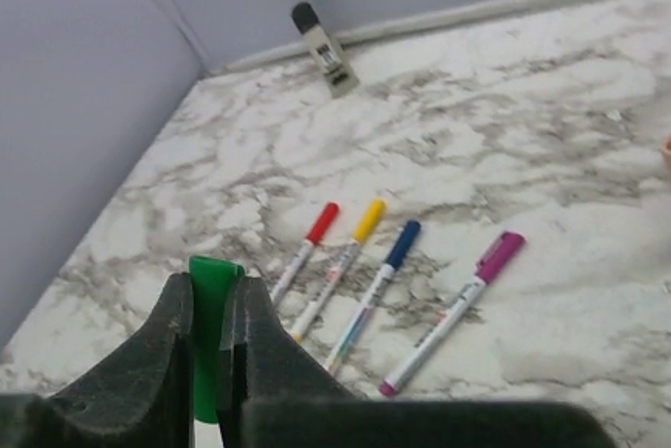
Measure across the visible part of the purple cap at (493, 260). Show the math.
True size ≈ 3.8 cm
Opposite edges: (480, 276), (516, 234)
Size in the image = √((516 - 480)² + (276 - 234)²) = 55 px
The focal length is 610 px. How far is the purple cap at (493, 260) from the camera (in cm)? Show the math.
Depth = focal length × true size / size in the image = 610 × 3.8 / 55 = 42.1 cm
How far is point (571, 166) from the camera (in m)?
0.43
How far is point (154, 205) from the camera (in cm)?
74.2
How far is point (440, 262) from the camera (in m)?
0.44
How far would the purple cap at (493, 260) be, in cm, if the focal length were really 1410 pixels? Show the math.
Depth = focal length × true size / size in the image = 1410 × 3.8 / 55 = 97.4 cm
